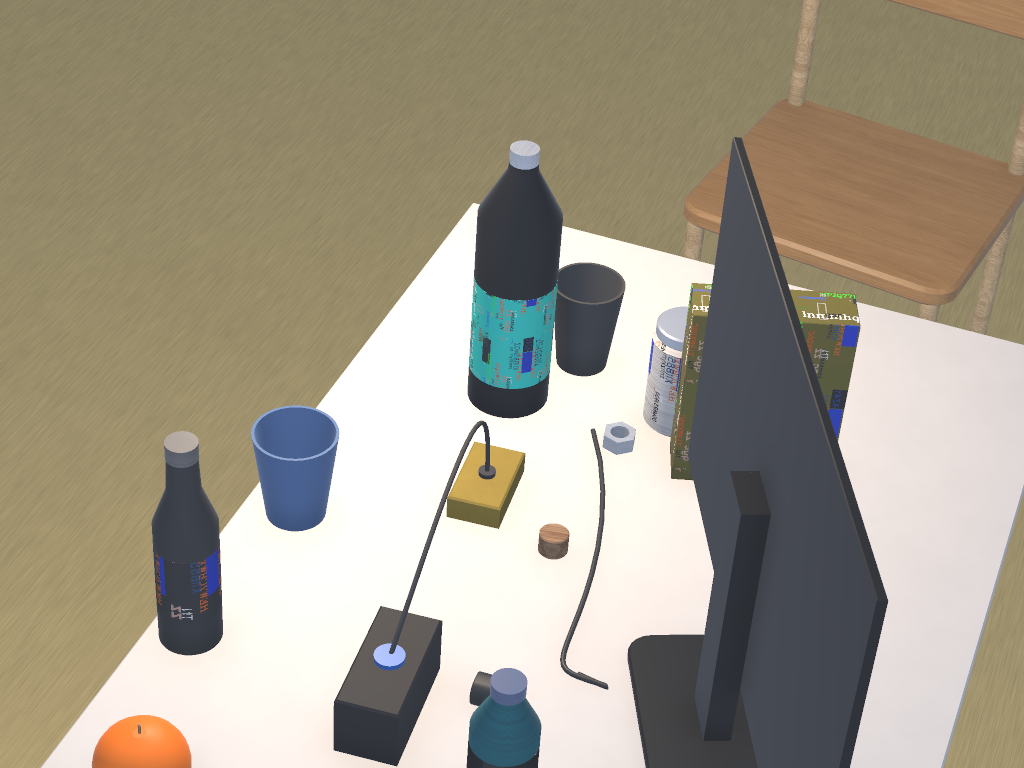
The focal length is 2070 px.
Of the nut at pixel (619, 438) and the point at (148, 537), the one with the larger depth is the point at (148, 537).
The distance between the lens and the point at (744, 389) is 181 centimetres.
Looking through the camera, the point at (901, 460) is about 221 centimetres away.
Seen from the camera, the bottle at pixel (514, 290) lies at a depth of 212 centimetres.
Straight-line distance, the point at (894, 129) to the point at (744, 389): 166 centimetres.
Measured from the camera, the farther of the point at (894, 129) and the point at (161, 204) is the point at (161, 204).
